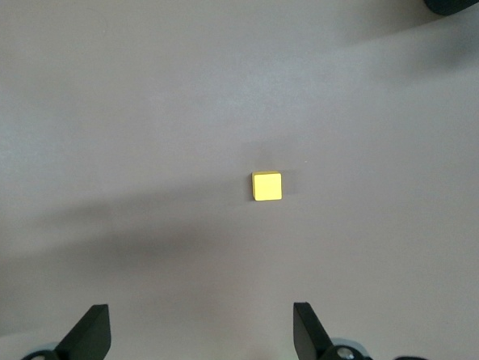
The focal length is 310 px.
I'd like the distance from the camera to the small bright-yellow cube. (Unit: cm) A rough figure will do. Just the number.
59

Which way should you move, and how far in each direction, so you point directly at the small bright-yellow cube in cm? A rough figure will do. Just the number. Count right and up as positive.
(10, 3)

